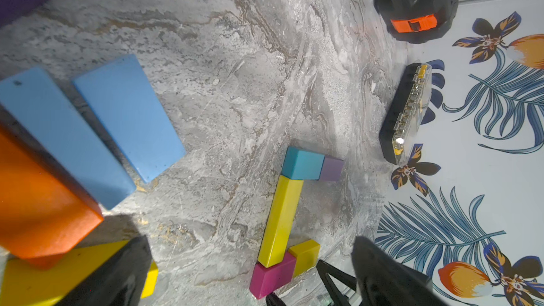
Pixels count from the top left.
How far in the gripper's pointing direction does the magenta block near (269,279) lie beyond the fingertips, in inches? About 2.9 in, forward only.
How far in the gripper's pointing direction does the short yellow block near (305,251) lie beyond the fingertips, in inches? About 4.6 in, forward only.
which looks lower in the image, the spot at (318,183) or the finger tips The finger tips are lower in the image.
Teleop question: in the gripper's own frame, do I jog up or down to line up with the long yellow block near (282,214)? To aim directly at the long yellow block near (282,214), the end effector must shift, in its own frame, down.
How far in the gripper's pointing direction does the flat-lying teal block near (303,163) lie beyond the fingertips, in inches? About 5.0 in, forward only.
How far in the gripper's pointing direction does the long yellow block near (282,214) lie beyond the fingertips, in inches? About 3.9 in, forward only.
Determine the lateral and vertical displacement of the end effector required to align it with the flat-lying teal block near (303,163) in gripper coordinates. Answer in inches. Shift 2.2 in to the right and 1.8 in down.
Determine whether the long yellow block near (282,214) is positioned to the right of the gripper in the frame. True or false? True.
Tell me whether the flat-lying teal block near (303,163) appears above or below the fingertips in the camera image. The flat-lying teal block near (303,163) appears above the fingertips in the camera image.
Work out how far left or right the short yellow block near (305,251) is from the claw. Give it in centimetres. 7.1 cm to the right, roughly.
